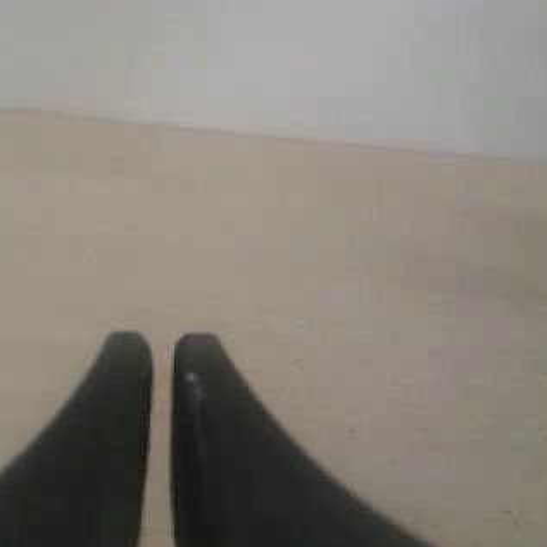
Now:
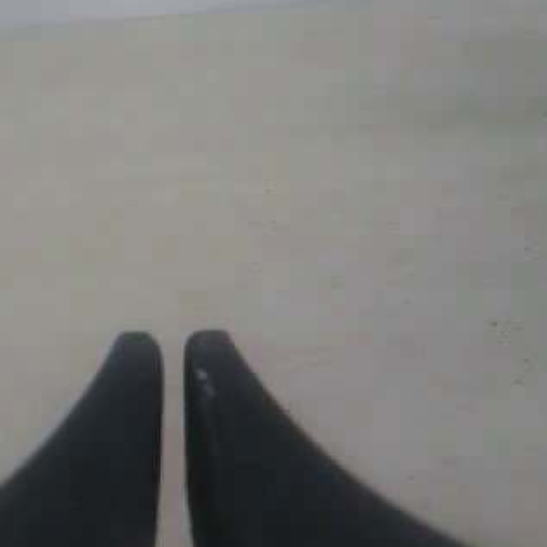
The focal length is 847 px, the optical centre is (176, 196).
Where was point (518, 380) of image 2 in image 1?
out of view
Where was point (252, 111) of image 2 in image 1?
[290, 243]
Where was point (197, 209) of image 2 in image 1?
[226, 335]
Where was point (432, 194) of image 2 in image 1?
[459, 357]
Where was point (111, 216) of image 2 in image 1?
[141, 328]
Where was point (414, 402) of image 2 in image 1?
out of view
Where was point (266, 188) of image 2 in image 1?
[296, 324]
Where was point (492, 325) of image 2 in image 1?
[508, 505]
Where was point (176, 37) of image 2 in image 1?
[224, 158]
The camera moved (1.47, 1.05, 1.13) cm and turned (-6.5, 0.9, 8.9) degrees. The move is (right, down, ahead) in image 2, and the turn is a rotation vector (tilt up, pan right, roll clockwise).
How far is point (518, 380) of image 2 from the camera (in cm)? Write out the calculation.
Match in image 1: out of view, so can't triangulate
Depth ≈ 32.2 cm
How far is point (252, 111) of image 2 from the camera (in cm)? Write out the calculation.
Match in image 1: (290, 243)
Lens distortion: small
Corrected for the turn = (290, 243) rotated by (6.5, -0.9, -8.9) degrees = (275, 130)
Shift in x = 275 − 252 = 23 px
Pixels from centre = 275 − 176 = 99 px
Depth = (focal length × move right − pixels from centre × move ahead) / shift = (847 × 1.47 − 99 × 1.13) / 23 = (1245.09 − 111.87) / 23 = 1133.22 / 23 = 49.3 cm
